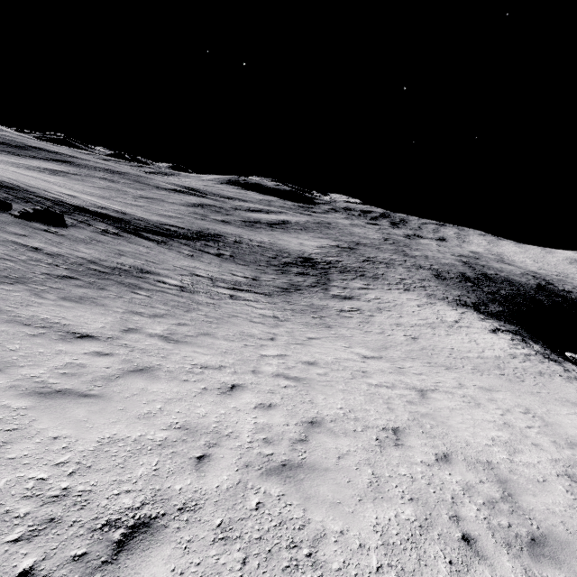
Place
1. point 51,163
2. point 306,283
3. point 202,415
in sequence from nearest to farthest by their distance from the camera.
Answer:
1. point 202,415
2. point 306,283
3. point 51,163

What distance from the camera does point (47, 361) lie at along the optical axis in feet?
19.3

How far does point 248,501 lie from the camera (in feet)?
12.9

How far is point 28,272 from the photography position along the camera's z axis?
1062 cm

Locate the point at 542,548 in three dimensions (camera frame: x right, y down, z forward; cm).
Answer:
(393, 403, 446)

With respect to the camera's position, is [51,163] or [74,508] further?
[51,163]

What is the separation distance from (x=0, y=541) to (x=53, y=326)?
5.97 metres

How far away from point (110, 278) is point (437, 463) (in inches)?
576

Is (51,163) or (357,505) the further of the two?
(51,163)

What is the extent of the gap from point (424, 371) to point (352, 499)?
10.2 m

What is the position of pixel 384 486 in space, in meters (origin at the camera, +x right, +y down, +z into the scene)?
(1.65, 3.41, 4.97)

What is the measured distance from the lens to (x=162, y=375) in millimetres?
6754

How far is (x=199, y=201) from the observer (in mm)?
72125

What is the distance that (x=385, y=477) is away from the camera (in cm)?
523

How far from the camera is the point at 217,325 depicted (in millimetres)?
12406

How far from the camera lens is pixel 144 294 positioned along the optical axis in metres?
13.3

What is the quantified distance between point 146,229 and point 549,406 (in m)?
32.5

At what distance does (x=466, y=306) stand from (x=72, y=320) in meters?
38.1

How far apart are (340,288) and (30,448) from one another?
28.7 meters

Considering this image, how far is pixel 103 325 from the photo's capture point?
8.65 meters

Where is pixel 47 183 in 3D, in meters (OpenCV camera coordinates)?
(-28.71, -12.50, 34.34)

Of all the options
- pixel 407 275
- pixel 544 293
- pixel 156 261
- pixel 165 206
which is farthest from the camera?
pixel 544 293

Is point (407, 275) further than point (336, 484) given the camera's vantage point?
Yes
